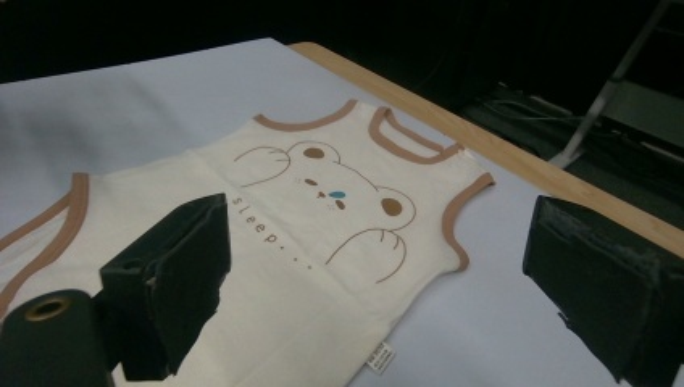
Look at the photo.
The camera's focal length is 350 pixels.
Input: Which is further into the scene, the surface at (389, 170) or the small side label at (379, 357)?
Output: The surface at (389, 170) is further.
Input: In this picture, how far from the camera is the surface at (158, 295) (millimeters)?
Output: 62 mm from the camera.
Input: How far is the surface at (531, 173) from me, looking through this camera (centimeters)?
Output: The surface at (531, 173) sits about 44.3 cm away.
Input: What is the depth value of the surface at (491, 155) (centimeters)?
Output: It's 46.5 cm away.
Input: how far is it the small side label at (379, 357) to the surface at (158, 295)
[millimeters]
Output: Around 197 mm, point to point.
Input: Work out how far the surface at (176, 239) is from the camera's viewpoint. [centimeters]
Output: Somewhere near 7.0 cm.
